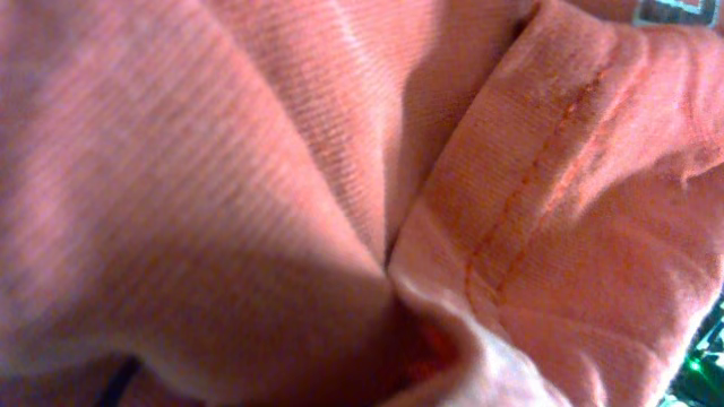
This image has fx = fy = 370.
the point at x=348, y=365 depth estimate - 2.9 inches
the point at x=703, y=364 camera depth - 17.4 inches
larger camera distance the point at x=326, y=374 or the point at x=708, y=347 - the point at x=708, y=347
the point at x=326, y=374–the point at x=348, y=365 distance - 0.4 inches
